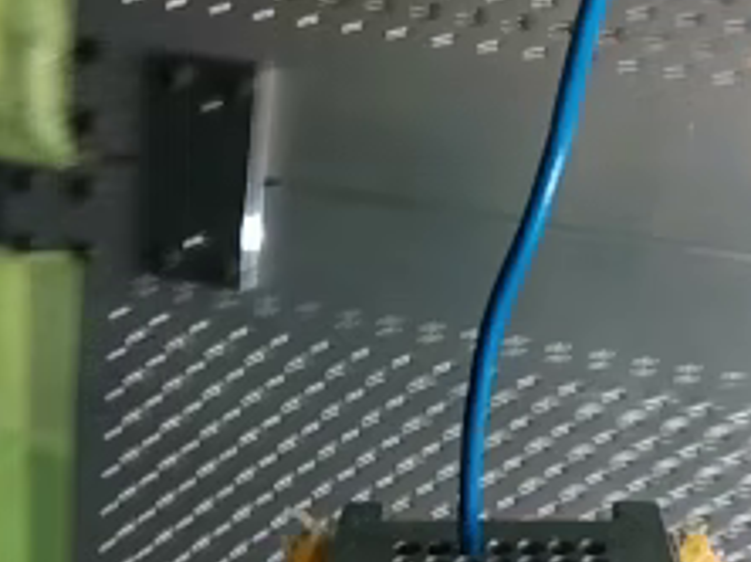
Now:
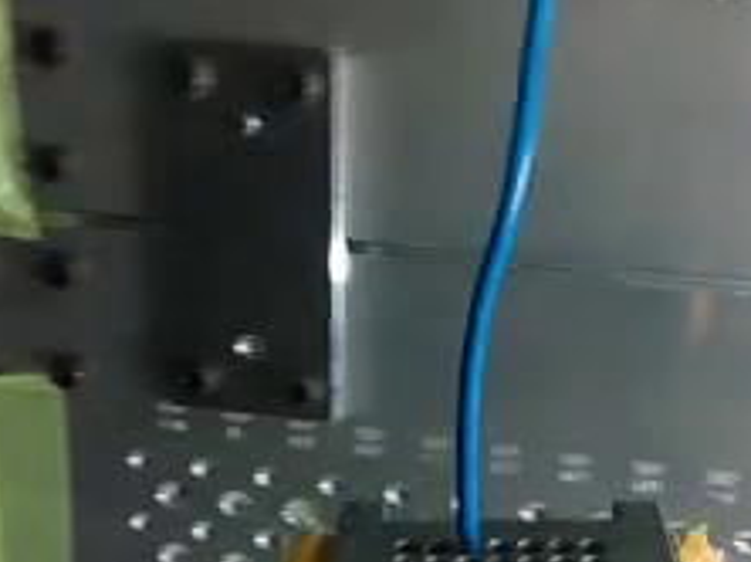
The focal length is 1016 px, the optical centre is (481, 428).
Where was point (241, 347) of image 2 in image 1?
[195, 241]
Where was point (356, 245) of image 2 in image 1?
[268, 184]
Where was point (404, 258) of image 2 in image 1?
[304, 191]
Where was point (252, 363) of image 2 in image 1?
[199, 253]
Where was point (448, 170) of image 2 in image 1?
[324, 143]
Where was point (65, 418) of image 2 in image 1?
[82, 280]
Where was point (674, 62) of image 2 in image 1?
[453, 91]
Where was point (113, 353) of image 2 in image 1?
[113, 243]
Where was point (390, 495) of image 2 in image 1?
[281, 342]
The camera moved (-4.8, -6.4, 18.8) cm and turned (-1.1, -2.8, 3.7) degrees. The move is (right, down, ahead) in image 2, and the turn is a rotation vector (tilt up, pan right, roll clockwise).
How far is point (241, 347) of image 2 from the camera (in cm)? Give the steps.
Match in image 1: (195, 241)
Lens distortion: small
Without the rotation = (195, 241) rotated by (1.1, 2.8, -3.7) degrees = (235, 240)
Disparity in y = 240 - 347 = -107 px
Pixels from centre = 240 - 428 = -188 px
Depth = (focal length * move down - pixels from centre * move ahead) / disparity = (1016 * (-6.4) - (-188) * 18.8) / (-107) = (-6502.4 - (-3534.4)) / (-107) = -2968 / (-107) = 27.7 cm
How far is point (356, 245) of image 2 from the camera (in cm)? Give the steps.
Match in image 1: (268, 184)
Lens distortion: small
Without the rotation = (268, 184) rotated by (1.1, 2.8, -3.7) degrees = (303, 178)
Disparity in y = 178 - 245 = -67 px
Pixels from centre = 178 - 428 = -250 px
Depth = (focal length * move down - pixels from centre * move ahead) / disparity = (1016 * (-6.4) - (-250) * 18.8) / (-67) = (-6502.4 - (-4700)) / (-67) = -1802.4 / (-67) = 26.9 cm
